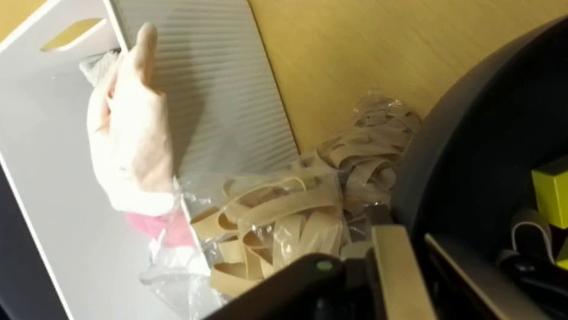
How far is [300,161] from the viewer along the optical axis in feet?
1.032

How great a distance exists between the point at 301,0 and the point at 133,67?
0.186 m

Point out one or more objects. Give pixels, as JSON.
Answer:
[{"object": "bowl wall", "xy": [535, 67]}]

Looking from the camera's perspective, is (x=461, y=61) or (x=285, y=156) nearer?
(x=461, y=61)

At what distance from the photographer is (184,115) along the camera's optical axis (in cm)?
35.6

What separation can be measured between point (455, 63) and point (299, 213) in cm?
18.7

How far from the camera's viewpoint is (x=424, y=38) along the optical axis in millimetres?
354

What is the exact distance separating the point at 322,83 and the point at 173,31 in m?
0.142

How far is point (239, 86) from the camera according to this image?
0.412 metres

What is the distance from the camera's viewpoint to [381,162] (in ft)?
0.978

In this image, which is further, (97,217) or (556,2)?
(97,217)

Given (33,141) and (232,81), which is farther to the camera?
(33,141)

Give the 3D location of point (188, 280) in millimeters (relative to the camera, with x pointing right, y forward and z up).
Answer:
(-64, 301, -81)

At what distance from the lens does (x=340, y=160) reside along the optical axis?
29.9 cm

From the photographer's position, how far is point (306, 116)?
1.485 ft

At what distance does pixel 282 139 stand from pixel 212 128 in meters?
0.092

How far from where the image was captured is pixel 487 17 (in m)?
0.321

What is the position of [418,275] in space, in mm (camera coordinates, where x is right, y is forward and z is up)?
(32, 105, -28)
